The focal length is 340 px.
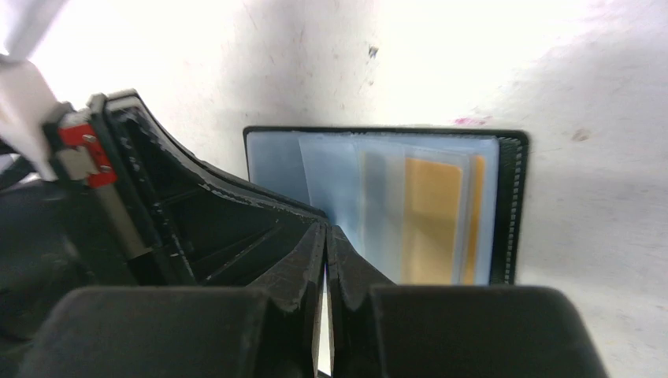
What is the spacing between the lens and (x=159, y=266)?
12.7 centimetres

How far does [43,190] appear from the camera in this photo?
0.111 metres

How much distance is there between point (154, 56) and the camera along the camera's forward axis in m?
0.247

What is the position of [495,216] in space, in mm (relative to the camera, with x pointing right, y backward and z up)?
(74, -154, -13)

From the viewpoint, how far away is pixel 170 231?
0.415 feet

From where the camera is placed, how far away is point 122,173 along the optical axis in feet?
0.363

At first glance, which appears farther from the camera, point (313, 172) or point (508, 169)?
point (313, 172)

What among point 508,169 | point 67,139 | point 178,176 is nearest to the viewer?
point 67,139

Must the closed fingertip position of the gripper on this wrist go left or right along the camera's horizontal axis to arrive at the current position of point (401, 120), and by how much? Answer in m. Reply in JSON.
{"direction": "right", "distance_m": 0.037}

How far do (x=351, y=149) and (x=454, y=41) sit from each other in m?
0.068

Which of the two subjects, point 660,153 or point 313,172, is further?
point 313,172

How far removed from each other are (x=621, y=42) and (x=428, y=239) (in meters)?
0.106

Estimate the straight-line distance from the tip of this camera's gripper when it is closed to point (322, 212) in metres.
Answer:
0.047

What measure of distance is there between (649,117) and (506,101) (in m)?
0.046

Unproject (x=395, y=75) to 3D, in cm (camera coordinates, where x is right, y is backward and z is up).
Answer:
(3.0, -16.0, 5.3)

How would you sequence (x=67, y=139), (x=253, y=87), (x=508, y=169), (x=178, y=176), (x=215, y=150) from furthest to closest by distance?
(x=215, y=150), (x=253, y=87), (x=508, y=169), (x=178, y=176), (x=67, y=139)

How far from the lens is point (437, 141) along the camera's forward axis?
15.8cm

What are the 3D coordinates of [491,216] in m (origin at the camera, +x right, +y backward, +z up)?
(0.073, -0.155, -0.013)

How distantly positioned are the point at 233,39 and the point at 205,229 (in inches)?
4.82

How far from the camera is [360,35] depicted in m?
0.164

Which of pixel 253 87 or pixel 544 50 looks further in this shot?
pixel 253 87

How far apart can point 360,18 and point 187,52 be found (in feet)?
0.426

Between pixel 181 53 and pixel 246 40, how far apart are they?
62 mm

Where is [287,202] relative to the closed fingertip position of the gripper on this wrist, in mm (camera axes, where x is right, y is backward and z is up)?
(-20, -32, 11)

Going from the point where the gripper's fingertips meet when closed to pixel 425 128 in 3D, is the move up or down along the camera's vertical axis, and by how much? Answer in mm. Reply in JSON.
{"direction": "up", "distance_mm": 46}

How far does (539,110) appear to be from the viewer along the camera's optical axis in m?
0.135

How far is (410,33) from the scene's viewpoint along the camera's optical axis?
15.1 centimetres
